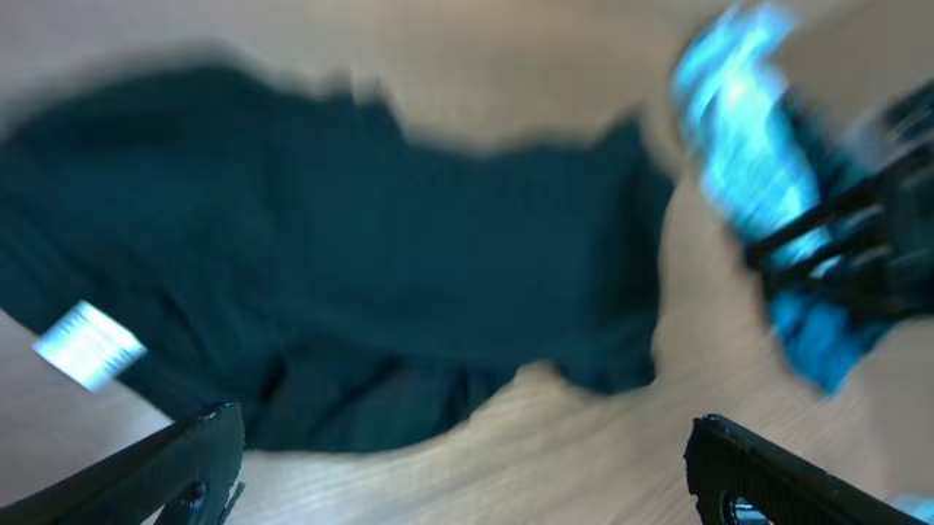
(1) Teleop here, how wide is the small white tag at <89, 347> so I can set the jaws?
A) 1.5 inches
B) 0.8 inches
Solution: A)
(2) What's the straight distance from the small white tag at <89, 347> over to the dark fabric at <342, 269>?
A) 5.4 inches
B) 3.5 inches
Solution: A)
